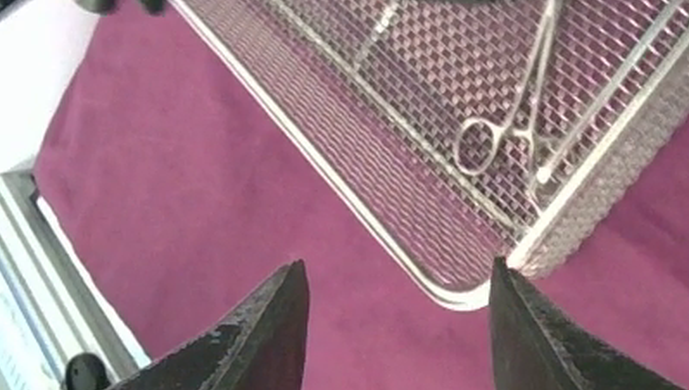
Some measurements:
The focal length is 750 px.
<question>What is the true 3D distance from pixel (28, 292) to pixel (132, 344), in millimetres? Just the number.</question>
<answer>158</answer>
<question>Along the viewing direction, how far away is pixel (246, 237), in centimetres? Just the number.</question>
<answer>48.1</answer>
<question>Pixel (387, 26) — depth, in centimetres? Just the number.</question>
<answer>40.8</answer>
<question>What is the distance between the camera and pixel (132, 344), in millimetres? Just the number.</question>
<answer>565</answer>
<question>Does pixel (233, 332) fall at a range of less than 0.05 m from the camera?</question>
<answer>nope</answer>
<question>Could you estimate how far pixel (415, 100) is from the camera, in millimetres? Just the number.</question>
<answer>396</answer>
